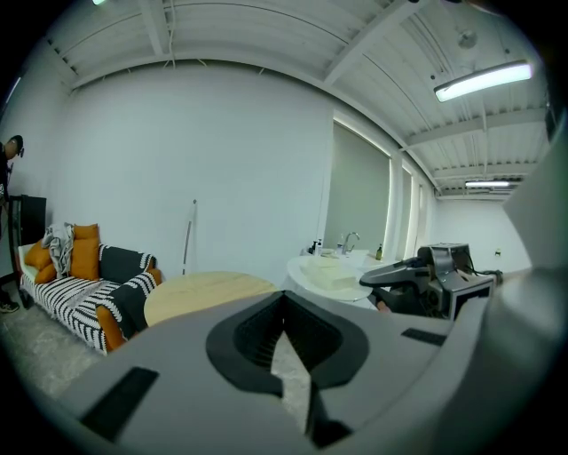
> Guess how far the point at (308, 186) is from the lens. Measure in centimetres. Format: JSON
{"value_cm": 125.6}
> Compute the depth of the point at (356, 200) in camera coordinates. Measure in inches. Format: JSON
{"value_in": 64.7}
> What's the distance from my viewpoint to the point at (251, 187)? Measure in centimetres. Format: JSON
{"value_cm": 108.3}
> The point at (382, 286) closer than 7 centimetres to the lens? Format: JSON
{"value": false}
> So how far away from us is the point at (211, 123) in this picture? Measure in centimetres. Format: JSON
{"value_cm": 90.7}
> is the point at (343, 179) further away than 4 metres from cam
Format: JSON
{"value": false}
